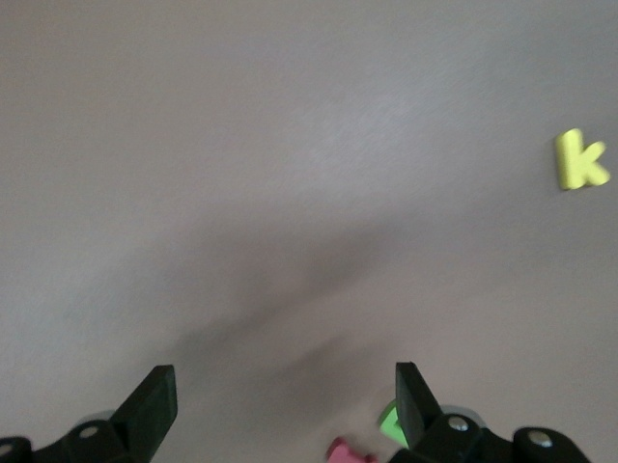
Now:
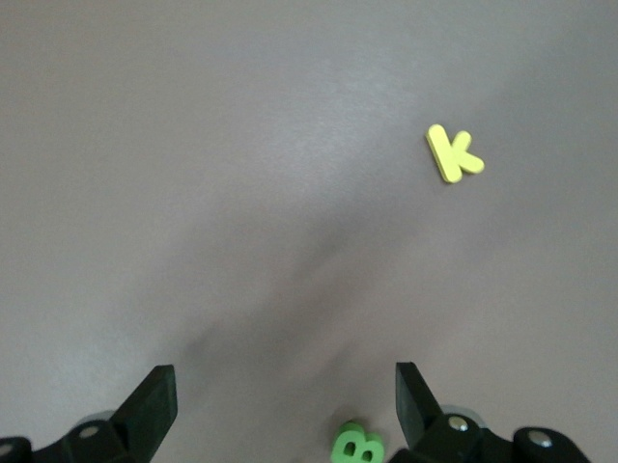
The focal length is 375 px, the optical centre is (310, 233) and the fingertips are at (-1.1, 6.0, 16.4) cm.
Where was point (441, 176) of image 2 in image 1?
[559, 182]
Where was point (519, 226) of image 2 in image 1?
out of view
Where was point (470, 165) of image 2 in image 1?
[595, 176]
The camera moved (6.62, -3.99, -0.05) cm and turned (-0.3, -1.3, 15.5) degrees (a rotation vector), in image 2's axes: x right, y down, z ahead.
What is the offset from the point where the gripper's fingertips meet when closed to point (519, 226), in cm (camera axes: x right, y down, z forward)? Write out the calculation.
Same point in image 1: out of view, so can't triangulate
Depth ~ 21.7 cm
Right of the camera = (x - centre x) * depth / focal length = (519 - 310) * 21.7 / 375 = 12.1 cm
Down from the camera = (y - centre y) * depth / focal length = (226 - 233) * 21.7 / 375 = -0.4 cm
From the fingertips = (right, down, depth) - fingertips = (12.1, -0.4, 21.7) - (-1.1, 6.0, 16.4) = (13.2, -6.4, 5.3) cm
Between the fingers? no
